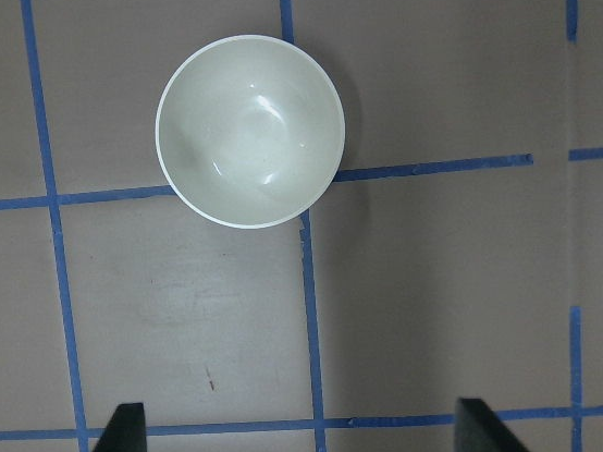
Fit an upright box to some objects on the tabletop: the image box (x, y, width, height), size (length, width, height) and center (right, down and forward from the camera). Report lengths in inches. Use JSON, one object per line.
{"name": "white bowl", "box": [156, 35, 189, 194], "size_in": [5.7, 5.7, 2.6], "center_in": [-1.7, -3.0, 16.9]}

